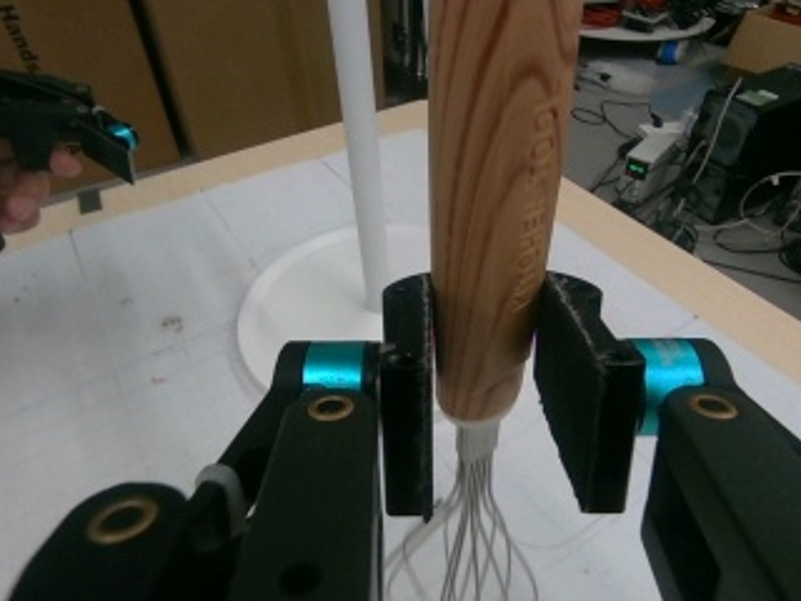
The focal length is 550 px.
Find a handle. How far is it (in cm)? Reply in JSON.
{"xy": [501, 41], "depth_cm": 7.0}
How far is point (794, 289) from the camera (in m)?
1.40
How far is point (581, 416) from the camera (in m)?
0.08
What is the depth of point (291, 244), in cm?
48.4
